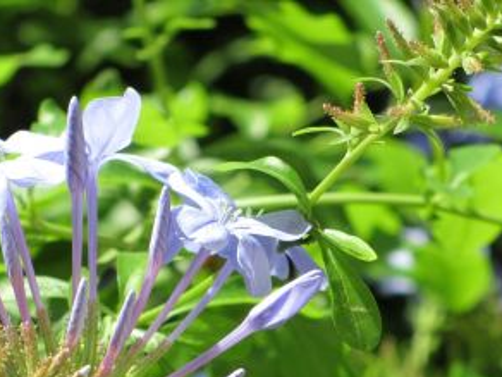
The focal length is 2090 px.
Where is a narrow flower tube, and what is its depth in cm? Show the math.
Position in the image: (76, 185)
Edge pixels: (74, 97), (74, 296)
Span in the image = 296 - 97 = 199 px
Physical span ≈ 3.2 cm
Depth = focal length * physical span / span in the image = 2090 * 3.2 / 199 = 33.6 cm
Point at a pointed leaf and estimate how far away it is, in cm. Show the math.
Position in the image: (351, 303)
Edge pixels: (327, 245), (368, 348)
Span in the image = sqrt((368 - 327)^2 + (348 - 245)^2) = 111 px
Physical span ≈ 1.8 cm
Depth = focal length * physical span / span in the image = 2090 * 1.8 / 111 = 33.9 cm
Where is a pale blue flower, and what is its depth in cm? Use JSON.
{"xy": [95, 136], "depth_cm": 34.4}
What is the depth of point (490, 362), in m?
0.542
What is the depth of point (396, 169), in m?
0.461
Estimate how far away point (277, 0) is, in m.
0.480
